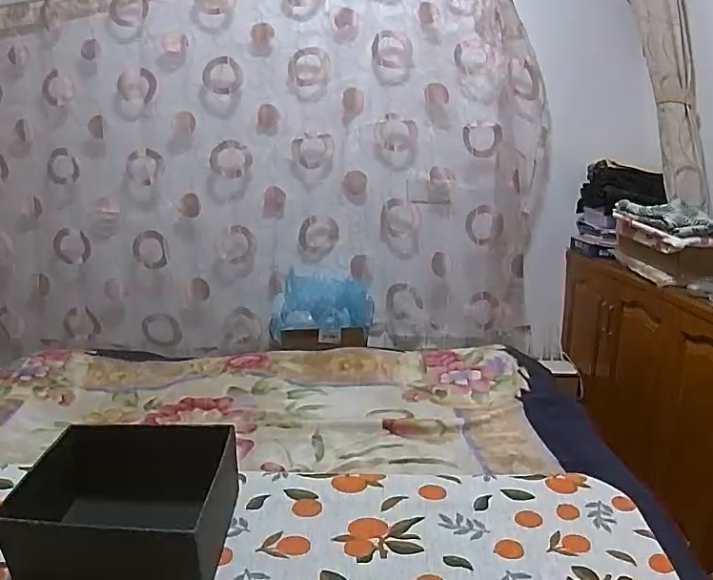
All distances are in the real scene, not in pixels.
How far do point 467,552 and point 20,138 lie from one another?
7.447 feet

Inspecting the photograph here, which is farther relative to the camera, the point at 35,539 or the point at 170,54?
the point at 170,54

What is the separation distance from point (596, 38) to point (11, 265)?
100.21 inches

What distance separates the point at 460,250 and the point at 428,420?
43.96 inches

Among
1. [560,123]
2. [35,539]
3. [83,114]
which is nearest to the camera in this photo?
[35,539]

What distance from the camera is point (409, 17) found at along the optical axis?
2079 millimetres

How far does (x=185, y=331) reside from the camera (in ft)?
7.258

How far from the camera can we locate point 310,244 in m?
2.224

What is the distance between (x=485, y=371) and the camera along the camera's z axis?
1.475 m

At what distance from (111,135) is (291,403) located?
4.479 feet

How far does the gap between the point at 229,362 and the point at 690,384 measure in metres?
1.286

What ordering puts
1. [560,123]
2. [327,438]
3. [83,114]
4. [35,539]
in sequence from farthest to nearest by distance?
[560,123] > [83,114] > [327,438] > [35,539]

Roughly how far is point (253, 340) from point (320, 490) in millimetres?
1876

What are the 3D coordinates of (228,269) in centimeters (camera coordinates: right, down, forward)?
(-47.8, -8.2, 219.5)

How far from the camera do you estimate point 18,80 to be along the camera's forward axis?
1955mm

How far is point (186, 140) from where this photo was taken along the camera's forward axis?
209.0cm

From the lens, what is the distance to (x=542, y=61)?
2139mm

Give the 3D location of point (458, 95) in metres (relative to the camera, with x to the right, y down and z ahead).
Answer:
(0.409, -0.741, 2.134)

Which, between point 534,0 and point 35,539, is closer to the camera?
point 35,539

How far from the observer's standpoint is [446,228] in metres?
2.216

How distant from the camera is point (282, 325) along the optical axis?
7.068 feet

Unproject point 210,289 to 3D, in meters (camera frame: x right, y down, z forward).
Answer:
(-0.551, -0.007, 2.195)
